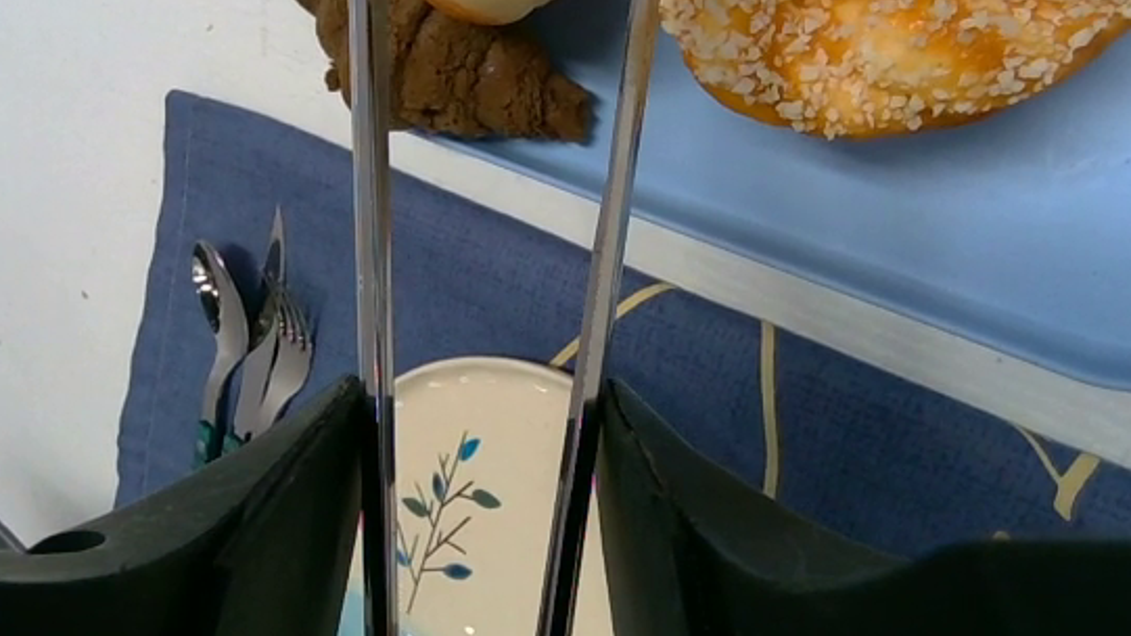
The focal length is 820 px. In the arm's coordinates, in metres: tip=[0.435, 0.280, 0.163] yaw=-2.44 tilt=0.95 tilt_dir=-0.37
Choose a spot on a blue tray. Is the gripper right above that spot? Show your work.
Blue tray: pixel (1025, 231)
Going straight down, the gripper lands at: (735, 328)
Gap right in the image ≈ 0.078 m
Gap up in the image ≈ 0.032 m
Image right, in the arm's axes = (cos(yaw), sin(yaw)) = (cos(-2.44), sin(-2.44)) = (-0.764, -0.645)
Image up, in the arm's axes = (-sin(yaw), cos(yaw)) = (0.645, -0.764)
Move = gap right × image right + gap up × image up = 0.078 × (-0.764, -0.645) + 0.032 × (0.645, -0.764) = (-0.039, -0.075) m
New position = tip + move = (0.435, 0.280) + (-0.039, -0.075) = (0.396, 0.205) m
Length of the move = √((-0.039)² + (-0.075)²) = 0.085 m
Lined up (within 0.02 m)? 0.085 ≥ 0.02, so no
